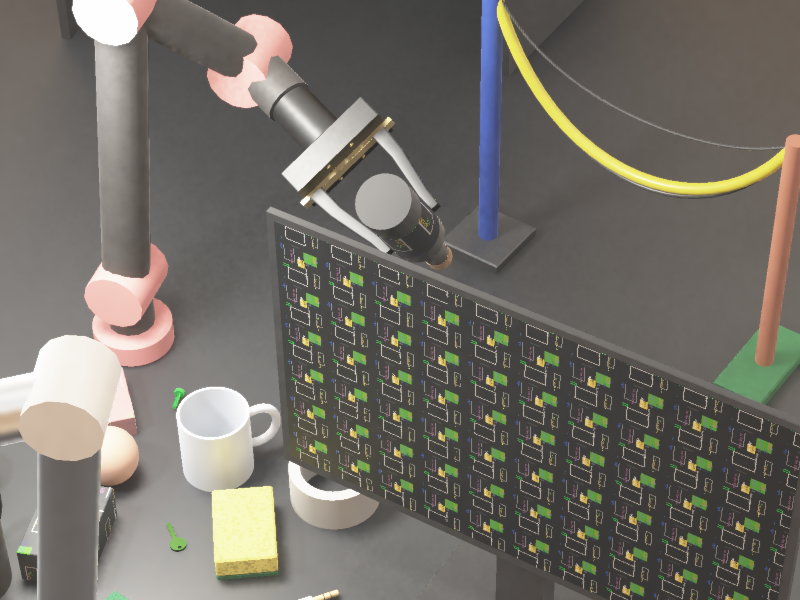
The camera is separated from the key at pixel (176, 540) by eight feet.
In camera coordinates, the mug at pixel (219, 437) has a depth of eight feet.
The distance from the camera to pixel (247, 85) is eight feet.
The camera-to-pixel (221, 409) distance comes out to eight feet.
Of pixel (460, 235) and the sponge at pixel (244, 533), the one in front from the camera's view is the sponge at pixel (244, 533).
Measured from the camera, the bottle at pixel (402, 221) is seven feet away.
